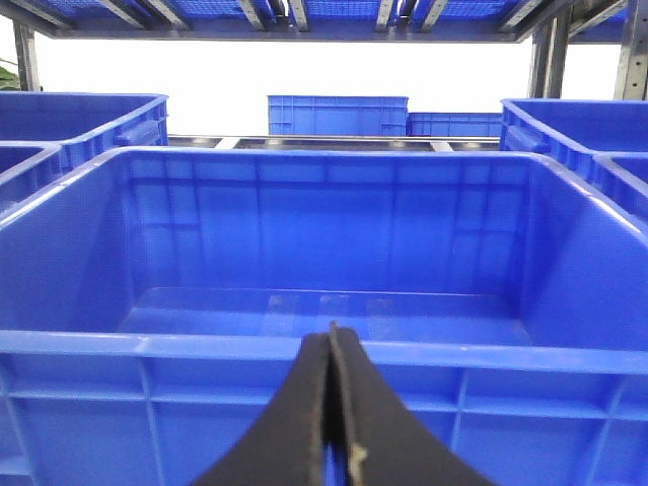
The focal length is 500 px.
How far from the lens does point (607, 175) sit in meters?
0.460

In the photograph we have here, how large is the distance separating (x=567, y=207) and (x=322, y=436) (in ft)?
1.317

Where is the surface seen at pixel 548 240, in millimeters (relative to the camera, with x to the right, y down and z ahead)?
(202, -2, 454)

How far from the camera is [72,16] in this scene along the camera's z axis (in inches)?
78.43

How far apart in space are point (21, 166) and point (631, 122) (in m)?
0.847

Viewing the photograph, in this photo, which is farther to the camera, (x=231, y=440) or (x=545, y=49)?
(x=545, y=49)

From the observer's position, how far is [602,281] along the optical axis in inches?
14.27

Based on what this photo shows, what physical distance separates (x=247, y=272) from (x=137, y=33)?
186.1cm

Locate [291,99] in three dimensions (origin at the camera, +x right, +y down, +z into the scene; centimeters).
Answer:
(-10.0, -44.1, 153.1)

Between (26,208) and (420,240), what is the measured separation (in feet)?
1.177

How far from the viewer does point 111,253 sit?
47.7 centimetres

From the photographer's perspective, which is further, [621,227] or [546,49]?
[546,49]

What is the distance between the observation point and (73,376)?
22.4 cm

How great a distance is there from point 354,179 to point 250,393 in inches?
12.30

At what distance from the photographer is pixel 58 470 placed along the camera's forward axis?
251 millimetres

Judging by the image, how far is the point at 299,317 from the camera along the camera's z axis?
1.705 ft

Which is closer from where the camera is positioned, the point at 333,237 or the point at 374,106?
the point at 333,237

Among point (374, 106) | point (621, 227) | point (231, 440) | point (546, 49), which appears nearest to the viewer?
point (231, 440)

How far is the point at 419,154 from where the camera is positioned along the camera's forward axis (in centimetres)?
49.6

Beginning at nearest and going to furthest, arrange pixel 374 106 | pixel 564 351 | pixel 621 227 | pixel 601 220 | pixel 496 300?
pixel 564 351, pixel 621 227, pixel 601 220, pixel 496 300, pixel 374 106

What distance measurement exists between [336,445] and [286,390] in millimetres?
20

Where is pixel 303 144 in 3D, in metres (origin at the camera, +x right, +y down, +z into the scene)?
(-0.048, -0.231, 1.164)

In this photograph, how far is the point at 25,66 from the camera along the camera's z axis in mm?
1977
